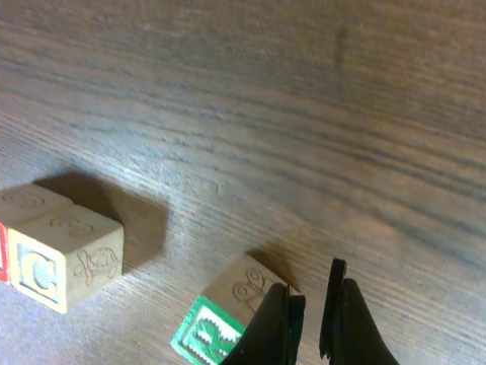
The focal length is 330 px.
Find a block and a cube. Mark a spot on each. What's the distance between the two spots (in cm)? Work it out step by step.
Block: at (65, 246), depth ~ 12.7 cm
Cube: at (225, 307), depth ~ 11.4 cm
Gap across the image ~ 6.8 cm
Depth gap = 12.7 - 11.4 = 1.3 cm
Distance = sqrt(gap across the image**2 + depth gap**2) = sqrt(6.8**2 + 1.3**2) = 6.9 cm
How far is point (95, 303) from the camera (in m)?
0.173
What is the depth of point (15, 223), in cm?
13.2
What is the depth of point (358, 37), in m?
0.098
